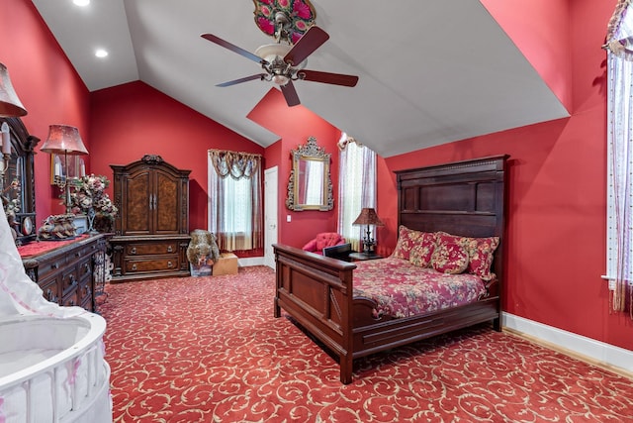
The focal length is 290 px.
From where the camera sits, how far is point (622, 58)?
7.55 feet

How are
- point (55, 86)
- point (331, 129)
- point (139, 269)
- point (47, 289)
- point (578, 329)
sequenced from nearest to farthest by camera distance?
point (47, 289)
point (578, 329)
point (55, 86)
point (139, 269)
point (331, 129)

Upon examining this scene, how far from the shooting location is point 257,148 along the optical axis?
654 centimetres

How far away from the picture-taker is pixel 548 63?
8.49 ft

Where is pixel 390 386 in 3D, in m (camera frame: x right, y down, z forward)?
(0.55, 1.30, 2.15)

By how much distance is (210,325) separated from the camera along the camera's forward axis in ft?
10.7

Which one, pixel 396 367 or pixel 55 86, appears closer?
pixel 396 367

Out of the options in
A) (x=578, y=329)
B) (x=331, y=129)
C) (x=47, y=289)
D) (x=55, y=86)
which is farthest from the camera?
(x=331, y=129)

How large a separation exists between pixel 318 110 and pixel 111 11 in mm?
2789

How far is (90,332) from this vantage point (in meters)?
1.01

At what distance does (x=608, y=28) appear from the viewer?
2400 millimetres

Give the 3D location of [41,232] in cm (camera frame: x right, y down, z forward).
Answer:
(-254, 19, 267)

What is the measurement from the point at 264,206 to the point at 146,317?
11.4 feet

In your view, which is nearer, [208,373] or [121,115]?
[208,373]

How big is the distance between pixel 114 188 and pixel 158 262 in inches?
57.5

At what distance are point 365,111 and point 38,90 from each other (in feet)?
12.4

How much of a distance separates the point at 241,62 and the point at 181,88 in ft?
6.53

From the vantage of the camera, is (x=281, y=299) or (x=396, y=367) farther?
(x=281, y=299)

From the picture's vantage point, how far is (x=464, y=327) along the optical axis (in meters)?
2.99

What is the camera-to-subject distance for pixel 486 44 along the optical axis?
2361 mm

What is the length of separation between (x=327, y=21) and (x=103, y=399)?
306 cm

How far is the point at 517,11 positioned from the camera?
91.8 inches

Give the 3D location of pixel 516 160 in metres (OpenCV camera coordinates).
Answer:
(2.15, -0.54, 3.11)
